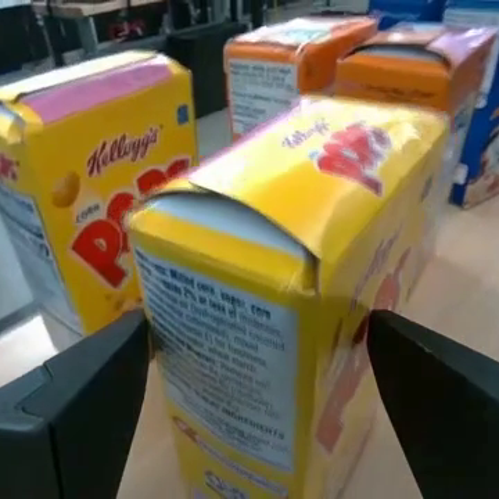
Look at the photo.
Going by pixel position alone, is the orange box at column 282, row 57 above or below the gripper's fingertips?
above
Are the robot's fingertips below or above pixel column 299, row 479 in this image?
above
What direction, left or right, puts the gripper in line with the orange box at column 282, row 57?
right
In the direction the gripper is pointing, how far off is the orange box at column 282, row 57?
0.105 m
